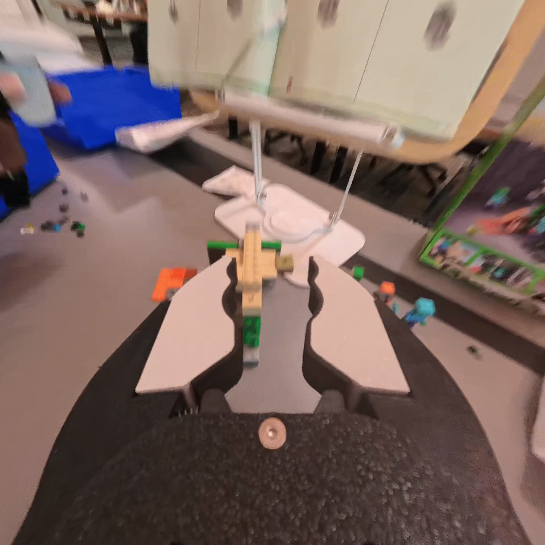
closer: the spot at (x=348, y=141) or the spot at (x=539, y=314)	The spot at (x=348, y=141)
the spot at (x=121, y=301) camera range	27.5 cm
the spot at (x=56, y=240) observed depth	33.1 cm
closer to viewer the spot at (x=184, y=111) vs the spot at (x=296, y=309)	The spot at (x=296, y=309)
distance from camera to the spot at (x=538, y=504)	18.4 cm
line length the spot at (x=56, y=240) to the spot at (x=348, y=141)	41.3 cm
